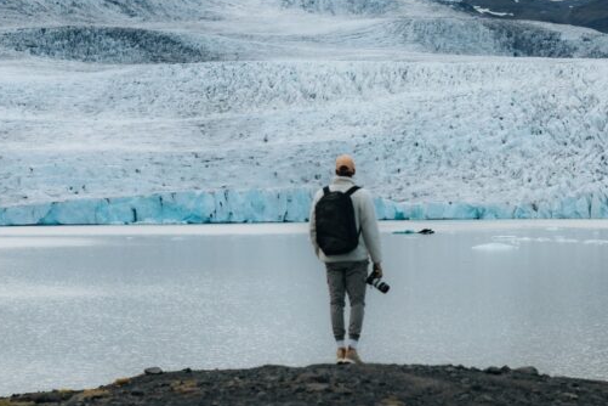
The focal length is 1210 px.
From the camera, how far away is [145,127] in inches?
1739

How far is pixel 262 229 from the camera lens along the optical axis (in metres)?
36.4

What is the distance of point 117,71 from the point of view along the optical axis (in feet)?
169

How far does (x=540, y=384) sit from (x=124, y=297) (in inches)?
387

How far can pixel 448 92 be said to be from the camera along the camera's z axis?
42280 mm

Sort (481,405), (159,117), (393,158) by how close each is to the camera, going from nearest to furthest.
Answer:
(481,405) → (393,158) → (159,117)

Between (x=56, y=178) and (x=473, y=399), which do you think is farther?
(x=56, y=178)

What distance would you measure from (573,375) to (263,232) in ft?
81.4

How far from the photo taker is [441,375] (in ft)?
24.9

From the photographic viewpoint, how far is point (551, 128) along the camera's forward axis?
120 ft

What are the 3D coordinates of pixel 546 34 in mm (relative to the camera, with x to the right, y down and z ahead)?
(15453, -10700, 76197)

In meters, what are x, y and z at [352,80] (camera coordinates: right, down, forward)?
(1.88, -4.72, 46.50)

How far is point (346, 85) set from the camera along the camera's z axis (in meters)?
46.2

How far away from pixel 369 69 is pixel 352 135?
26.4ft

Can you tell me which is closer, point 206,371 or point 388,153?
point 206,371

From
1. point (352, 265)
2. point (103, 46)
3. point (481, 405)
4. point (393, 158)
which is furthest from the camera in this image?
point (103, 46)

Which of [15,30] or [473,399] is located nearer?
[473,399]

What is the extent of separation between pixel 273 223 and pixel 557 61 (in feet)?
57.9

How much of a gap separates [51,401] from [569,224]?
3019 cm

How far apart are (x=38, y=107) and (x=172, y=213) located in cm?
1309

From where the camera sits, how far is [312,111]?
43395 mm

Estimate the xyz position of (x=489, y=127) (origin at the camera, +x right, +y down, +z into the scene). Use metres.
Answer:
(5.80, -2.37, 37.49)

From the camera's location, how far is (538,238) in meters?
28.9
